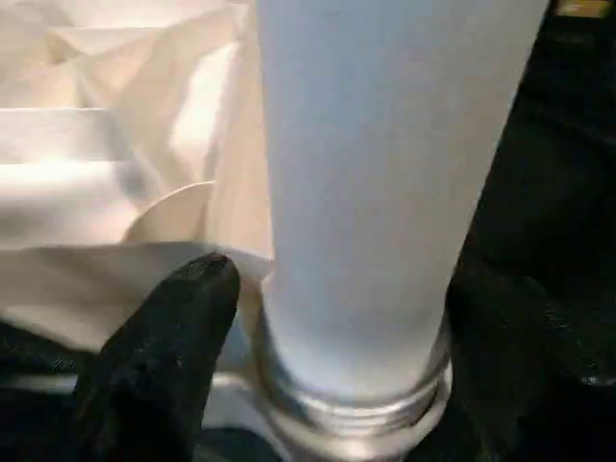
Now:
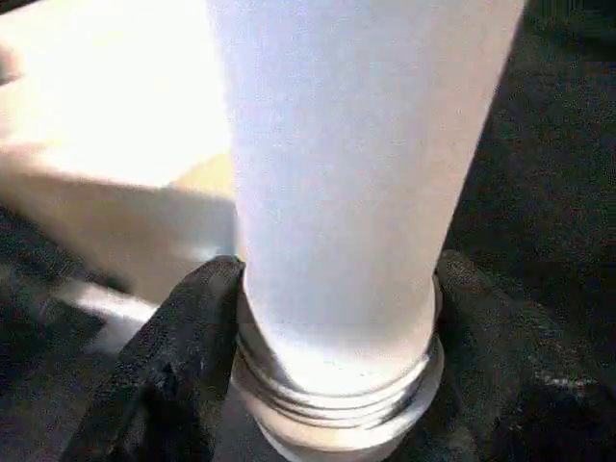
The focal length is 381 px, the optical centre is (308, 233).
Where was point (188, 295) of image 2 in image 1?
on the gripper
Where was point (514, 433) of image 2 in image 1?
on the gripper
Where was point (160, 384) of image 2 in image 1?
on the gripper
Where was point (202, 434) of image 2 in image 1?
on the gripper
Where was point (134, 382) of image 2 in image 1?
on the gripper
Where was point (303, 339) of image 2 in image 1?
moved
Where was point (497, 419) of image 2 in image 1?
on the gripper
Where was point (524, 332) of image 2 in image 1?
on the gripper
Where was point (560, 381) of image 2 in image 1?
on the gripper
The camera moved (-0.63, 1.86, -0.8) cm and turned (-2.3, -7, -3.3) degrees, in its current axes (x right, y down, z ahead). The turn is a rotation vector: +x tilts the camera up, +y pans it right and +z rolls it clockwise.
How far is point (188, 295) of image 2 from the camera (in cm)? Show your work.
Same point in image 1: it moves with the camera, so can't triangulate
Estimated depth ~ 7.7 cm
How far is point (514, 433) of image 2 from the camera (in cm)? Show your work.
Same point in image 1: it moves with the camera, so can't triangulate
Estimated depth ~ 6.5 cm
